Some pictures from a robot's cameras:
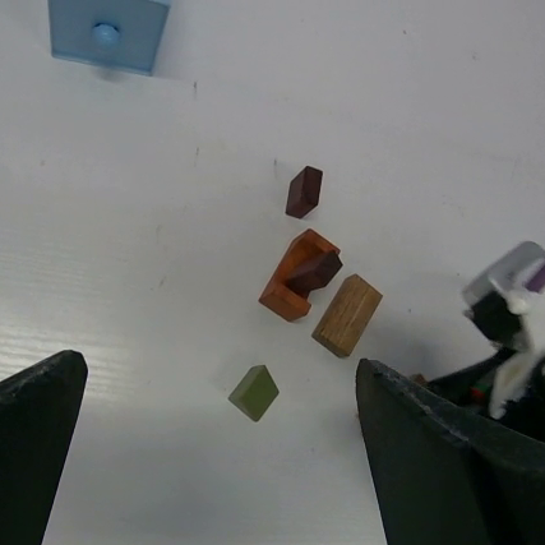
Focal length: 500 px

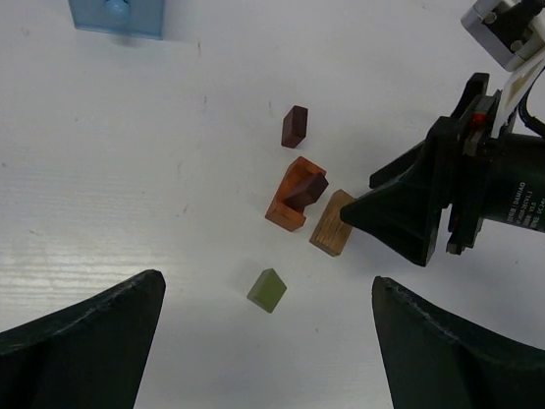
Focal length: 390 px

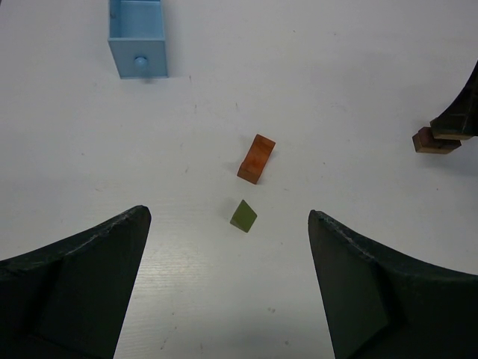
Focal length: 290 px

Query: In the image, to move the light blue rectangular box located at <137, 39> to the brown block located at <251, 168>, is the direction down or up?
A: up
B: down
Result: B: down
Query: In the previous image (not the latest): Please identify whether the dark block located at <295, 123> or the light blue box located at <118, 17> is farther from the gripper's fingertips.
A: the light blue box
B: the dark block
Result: A: the light blue box
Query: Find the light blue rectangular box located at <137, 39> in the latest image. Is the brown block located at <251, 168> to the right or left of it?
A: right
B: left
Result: A: right
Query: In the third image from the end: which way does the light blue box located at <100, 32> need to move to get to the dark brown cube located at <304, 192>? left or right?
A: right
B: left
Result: A: right
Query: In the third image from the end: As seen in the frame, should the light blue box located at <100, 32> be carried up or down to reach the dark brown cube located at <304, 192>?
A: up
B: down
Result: B: down
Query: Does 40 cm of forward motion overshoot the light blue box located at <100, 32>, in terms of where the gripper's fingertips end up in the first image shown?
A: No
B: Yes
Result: B: Yes
